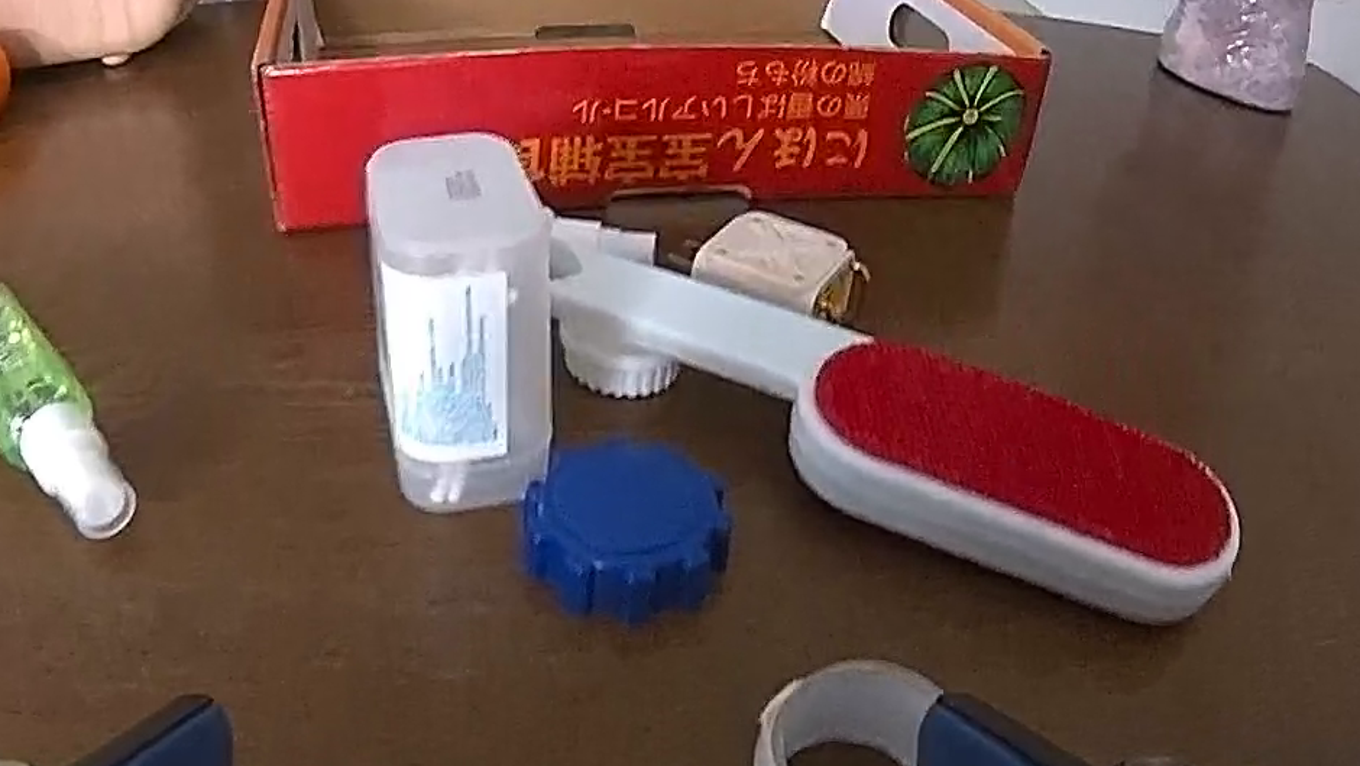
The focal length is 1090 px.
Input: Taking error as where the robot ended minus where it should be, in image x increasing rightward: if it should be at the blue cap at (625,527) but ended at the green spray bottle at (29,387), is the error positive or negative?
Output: negative
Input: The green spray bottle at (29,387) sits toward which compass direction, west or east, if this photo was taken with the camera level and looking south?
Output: east
